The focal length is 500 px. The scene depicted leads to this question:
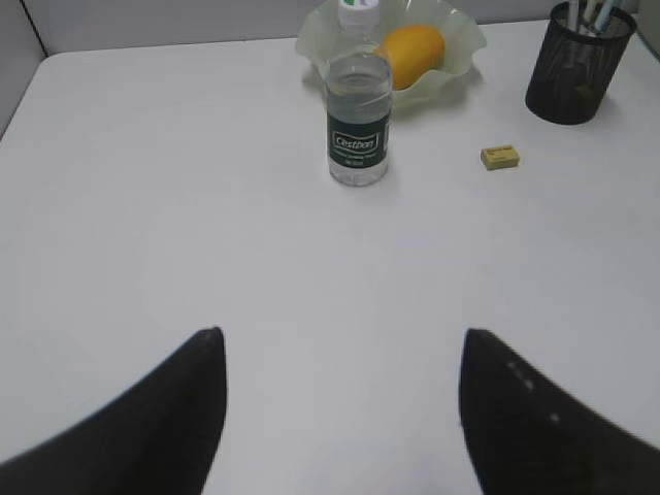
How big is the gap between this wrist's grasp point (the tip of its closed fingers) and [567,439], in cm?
5.6

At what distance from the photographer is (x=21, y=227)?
45.5cm

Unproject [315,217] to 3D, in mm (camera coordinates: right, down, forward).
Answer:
(-16, -12, 460)

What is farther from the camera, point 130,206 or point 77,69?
point 77,69

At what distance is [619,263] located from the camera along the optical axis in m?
0.418

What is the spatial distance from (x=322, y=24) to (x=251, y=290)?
33.9 centimetres

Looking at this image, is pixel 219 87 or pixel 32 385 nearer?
pixel 32 385

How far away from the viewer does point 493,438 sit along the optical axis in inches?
3.86

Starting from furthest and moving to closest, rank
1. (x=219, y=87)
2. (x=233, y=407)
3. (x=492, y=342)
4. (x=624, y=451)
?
1. (x=219, y=87)
2. (x=233, y=407)
3. (x=492, y=342)
4. (x=624, y=451)

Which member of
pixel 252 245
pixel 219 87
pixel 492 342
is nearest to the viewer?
pixel 492 342

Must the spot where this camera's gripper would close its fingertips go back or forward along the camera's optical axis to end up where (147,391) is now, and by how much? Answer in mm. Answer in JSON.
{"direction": "back", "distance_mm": 32}

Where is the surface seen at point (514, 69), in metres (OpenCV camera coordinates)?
(0.225, -0.199, 0.632)

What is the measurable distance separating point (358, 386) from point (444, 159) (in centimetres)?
26.2

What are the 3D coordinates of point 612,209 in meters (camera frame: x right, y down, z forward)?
(0.252, -0.019, 0.461)

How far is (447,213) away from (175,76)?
0.385 meters

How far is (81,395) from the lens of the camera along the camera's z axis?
34.7 cm

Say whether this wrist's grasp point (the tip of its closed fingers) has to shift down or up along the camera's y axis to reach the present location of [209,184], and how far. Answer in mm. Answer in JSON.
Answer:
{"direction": "up", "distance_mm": 78}

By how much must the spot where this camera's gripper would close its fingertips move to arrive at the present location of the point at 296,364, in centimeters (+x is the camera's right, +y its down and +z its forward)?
(-2.8, 6.2, 23.9)

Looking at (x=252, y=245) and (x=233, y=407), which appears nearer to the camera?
(x=233, y=407)

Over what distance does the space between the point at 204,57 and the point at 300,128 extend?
20.5cm

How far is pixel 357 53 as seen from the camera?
0.398m

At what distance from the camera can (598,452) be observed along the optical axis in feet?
0.231

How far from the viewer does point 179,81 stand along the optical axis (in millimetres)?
622

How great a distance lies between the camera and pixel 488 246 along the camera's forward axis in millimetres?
432

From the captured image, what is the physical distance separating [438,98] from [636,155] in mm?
212

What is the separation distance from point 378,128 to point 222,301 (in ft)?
0.648

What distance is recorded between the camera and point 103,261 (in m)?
0.429
